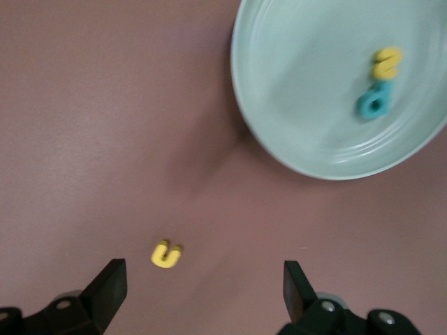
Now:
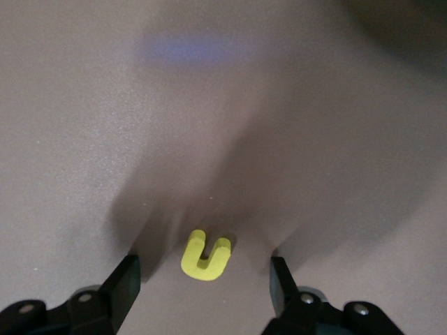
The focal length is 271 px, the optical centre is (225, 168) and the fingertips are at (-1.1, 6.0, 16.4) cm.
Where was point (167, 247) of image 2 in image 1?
[142, 247]
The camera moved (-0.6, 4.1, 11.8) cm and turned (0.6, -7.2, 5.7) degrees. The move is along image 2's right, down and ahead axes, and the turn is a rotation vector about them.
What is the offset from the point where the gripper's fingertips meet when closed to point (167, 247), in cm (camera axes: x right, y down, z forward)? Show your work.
Same point in image 1: (142, 247)
Lens distortion: small
With the camera's turn undone = (142, 247) rotated by (-0.6, 7.2, -5.7) degrees = (186, 254)
Shift in x = 186 - 167 = 19 px
Pixels from centre = 186 - 225 = -39 px
Depth = (focal length * move right - pixels from centre * move ahead) / shift = (271 * (-0.6) - (-39) * 11.8) / 19 = (-162.6 - (-460.2)) / 19 = 297.6 / 19 = 15.7 cm
Right of the camera = (x - centre x) * depth / focal length = (167 - 225) * 15.7 / 271 = -3.4 cm
Down from the camera = (y - centre y) * depth / focal length = (247 - 168) * 15.7 / 271 = 4.6 cm
From the fingertips = (right, down, depth) - fingertips = (-3.4, 4.6, 15.7) - (-1.1, 6.0, 16.4) = (-2.3, -1.4, -0.7) cm
Between the fingers? maybe
